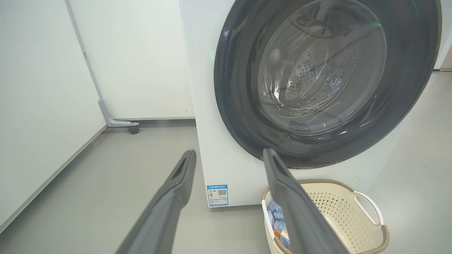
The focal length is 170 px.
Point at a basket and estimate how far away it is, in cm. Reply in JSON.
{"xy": [363, 234], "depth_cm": 46.9}
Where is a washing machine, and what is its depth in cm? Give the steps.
Position in the image: (311, 68)
Edges: (194, 103), (414, 103)
Size in the image = 414 - 194 = 220 px
True size: about 53.1 cm
Depth = focal length * true size / size in the image = 170 * 53.1 / 220 = 41.0 cm
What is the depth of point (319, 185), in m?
0.559
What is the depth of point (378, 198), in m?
0.653
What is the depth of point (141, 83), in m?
1.007
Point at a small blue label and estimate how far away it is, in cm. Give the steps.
Position in the image: (217, 191)
Edges: (207, 196), (227, 194)
Size in the image = sqrt((227 - 207)^2 + (196 - 194)^2) = 20 px
True size: about 6.7 cm
Depth = focal length * true size / size in the image = 170 * 6.7 / 20 = 57.0 cm
